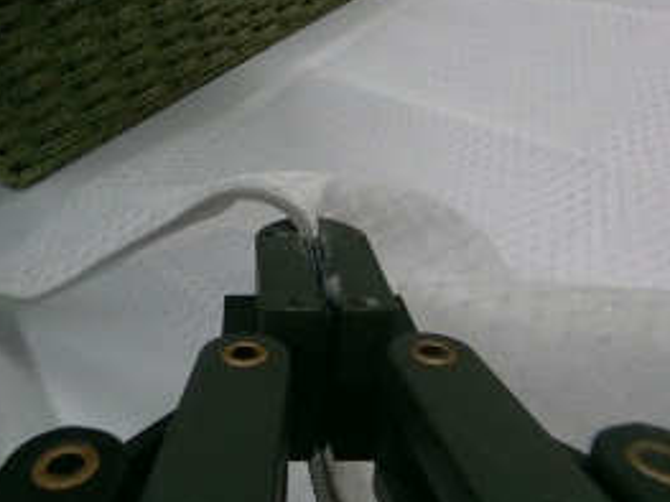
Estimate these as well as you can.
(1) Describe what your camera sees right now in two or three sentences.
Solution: My dark gripper is closed on the edge of a white, textured fabric, pulling it up into a fold. More of the white fabric spreads out across the background. A woven, olive-brown item sits in the top left corner.
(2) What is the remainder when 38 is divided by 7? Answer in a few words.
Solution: The remainder is 3
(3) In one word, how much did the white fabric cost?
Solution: Unknown
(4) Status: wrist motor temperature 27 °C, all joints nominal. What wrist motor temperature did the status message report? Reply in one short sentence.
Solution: The wrist motor temperature was reported as 27 °C.
(5) What's the distance to the basket at pixel (118, 47) from the camera position, in mm? Roughly is fine. Reply in plain English.
Solution: Depth: 288 millimetres.
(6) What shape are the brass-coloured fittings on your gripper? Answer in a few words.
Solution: Round rings
